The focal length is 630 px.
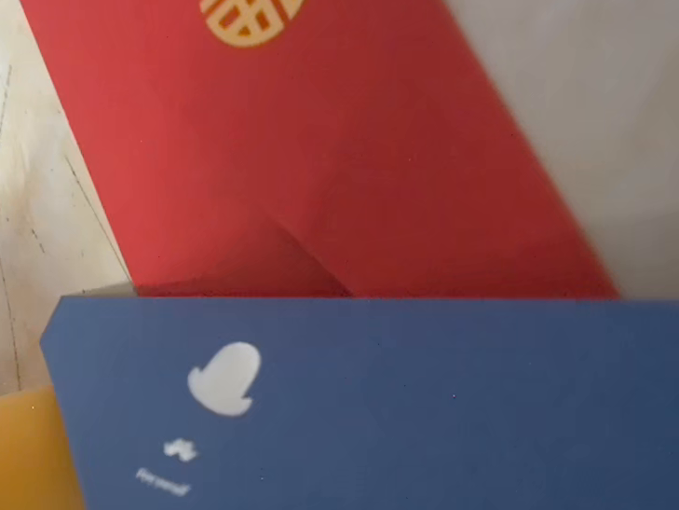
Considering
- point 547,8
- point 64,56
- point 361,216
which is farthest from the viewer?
point 64,56

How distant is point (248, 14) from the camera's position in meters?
0.135

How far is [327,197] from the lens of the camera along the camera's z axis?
0.130 metres

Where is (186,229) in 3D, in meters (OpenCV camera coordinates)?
(-0.041, -0.006, 0.160)

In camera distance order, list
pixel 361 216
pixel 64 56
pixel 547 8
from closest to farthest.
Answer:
1. pixel 547 8
2. pixel 361 216
3. pixel 64 56

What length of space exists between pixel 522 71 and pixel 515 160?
1.3 centimetres

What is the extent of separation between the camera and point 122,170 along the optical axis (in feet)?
0.568

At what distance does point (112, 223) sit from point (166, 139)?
3.8cm

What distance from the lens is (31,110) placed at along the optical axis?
0.201 m

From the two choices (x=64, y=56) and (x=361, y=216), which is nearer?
(x=361, y=216)

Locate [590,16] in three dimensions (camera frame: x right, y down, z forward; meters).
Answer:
(0.034, -0.031, 0.099)

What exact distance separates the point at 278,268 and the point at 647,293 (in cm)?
7.0

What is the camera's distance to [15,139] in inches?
8.35

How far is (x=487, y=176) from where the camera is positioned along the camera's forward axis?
4.36 inches

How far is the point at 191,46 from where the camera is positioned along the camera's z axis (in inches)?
5.79

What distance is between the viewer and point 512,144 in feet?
0.354

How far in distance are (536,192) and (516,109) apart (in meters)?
0.013

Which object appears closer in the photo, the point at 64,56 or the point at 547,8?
the point at 547,8

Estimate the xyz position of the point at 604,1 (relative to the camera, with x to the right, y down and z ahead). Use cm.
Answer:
(3.5, -3.3, 9.8)

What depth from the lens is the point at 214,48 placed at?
0.143 metres

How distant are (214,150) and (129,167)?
0.038 m

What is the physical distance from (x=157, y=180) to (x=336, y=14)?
0.223ft
